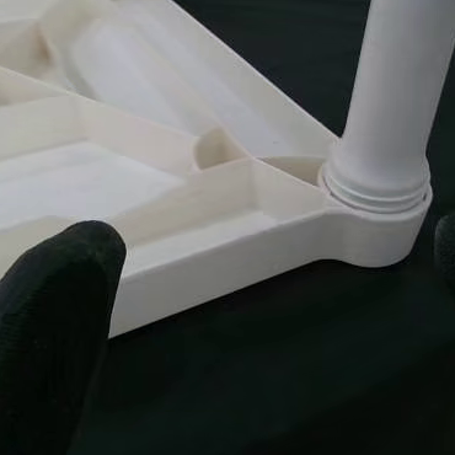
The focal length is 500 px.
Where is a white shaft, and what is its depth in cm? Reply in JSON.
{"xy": [375, 172], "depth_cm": 21.7}
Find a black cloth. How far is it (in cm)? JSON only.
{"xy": [335, 365], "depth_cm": 20.3}
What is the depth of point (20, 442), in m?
0.061
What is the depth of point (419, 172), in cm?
22.0
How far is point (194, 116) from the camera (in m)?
0.324
